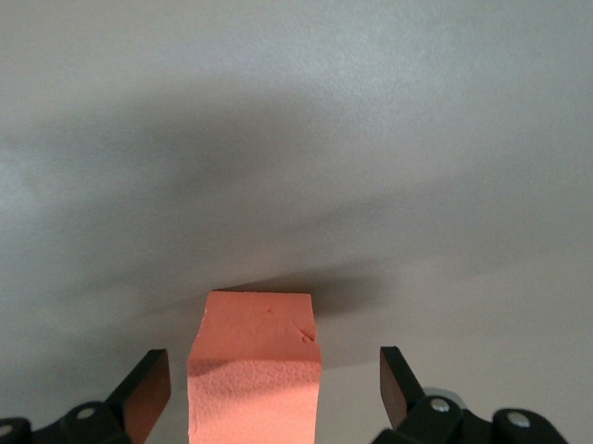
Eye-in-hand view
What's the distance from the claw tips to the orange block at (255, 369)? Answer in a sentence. The Euclidean distance from the gripper fingertips to the orange block at (255, 369) is 0.011 m.
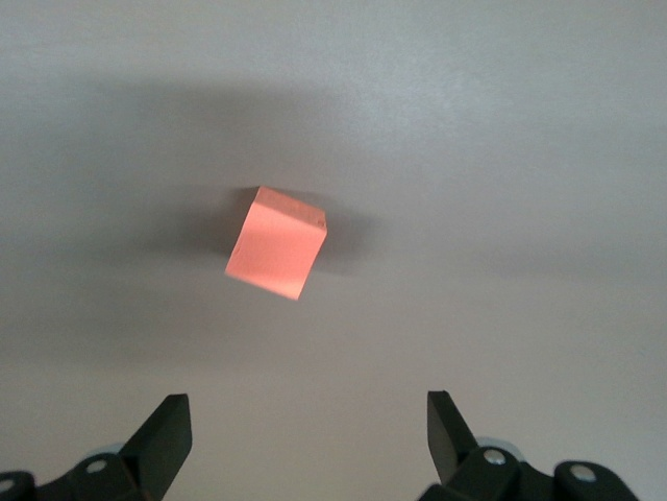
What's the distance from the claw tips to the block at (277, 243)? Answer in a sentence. The Euclidean distance from the gripper fingertips to the block at (277, 243) is 0.159 m.
